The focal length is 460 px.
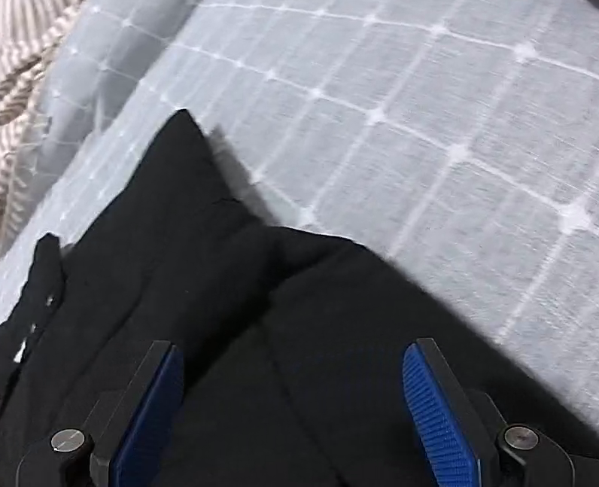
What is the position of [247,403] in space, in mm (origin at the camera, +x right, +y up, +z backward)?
(-23, -71, -197)

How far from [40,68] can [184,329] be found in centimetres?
60.3

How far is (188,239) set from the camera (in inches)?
10.38

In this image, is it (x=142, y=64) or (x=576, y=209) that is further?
(x=142, y=64)

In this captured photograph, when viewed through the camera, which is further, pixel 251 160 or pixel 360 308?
pixel 251 160

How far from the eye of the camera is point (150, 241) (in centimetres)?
31.0

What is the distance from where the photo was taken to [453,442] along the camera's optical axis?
79mm

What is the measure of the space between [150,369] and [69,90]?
2.052 feet

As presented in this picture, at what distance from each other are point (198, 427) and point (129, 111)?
1.562 ft

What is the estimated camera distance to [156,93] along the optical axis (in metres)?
0.517

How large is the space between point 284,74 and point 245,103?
3.9 cm

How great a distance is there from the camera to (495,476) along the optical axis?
6.8cm

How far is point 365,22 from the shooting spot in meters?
0.281

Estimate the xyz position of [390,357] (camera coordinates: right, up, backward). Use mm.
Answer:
(33, -41, -163)

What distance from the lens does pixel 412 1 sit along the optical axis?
25.7 centimetres

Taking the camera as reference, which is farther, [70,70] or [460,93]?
[70,70]

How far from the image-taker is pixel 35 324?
16.02 inches

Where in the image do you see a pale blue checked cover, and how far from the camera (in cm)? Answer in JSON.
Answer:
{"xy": [519, 62], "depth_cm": 18.2}
